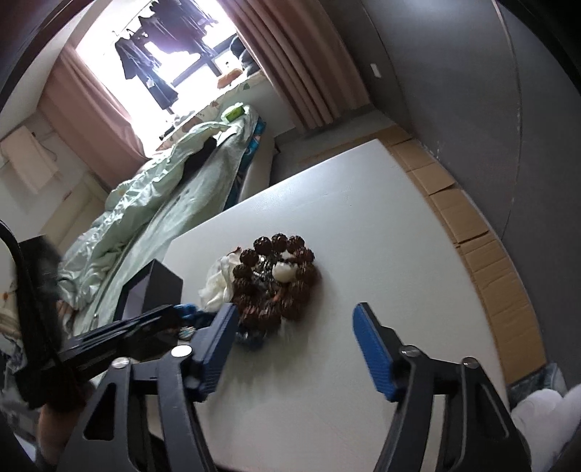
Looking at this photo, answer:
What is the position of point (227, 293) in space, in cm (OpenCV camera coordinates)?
(-6.0, 4.0, 19.6)

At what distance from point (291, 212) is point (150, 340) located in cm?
23.7

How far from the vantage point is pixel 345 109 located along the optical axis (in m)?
1.367

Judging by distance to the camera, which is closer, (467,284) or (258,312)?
(467,284)

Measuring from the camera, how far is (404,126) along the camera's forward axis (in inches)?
39.06

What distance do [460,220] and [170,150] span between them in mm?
1542

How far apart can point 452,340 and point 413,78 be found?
3.011ft

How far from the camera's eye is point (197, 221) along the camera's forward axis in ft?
1.766

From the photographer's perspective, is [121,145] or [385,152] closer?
[385,152]

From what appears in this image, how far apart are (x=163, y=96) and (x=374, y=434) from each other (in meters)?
2.515

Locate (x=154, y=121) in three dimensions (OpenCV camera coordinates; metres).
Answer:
(-1.628, -1.507, 1.922)

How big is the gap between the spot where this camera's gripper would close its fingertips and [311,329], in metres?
0.045

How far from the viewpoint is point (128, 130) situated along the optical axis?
4.341 ft

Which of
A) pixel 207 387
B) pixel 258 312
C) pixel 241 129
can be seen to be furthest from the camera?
pixel 241 129

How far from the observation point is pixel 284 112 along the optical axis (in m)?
1.482

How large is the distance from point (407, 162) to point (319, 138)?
77.3 cm

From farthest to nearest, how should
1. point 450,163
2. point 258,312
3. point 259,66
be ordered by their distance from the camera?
point 259,66 → point 450,163 → point 258,312

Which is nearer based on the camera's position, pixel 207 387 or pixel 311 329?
pixel 207 387

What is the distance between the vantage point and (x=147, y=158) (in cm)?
154.4

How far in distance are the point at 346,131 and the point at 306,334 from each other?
1.491 meters

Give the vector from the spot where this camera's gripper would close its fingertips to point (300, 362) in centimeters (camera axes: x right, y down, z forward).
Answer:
(0.4, 4.6, 2.2)

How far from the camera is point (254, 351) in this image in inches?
6.97

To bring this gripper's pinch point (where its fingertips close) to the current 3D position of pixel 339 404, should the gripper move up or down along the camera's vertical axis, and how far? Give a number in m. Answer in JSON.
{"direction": "down", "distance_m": 0.063}

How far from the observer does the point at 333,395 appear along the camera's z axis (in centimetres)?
12.3

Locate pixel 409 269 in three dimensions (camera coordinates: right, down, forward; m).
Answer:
(0.086, 0.014, 0.150)

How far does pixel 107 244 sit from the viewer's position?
0.735 meters

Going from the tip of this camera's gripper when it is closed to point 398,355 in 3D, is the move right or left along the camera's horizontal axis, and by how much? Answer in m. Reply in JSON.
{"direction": "right", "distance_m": 0.038}
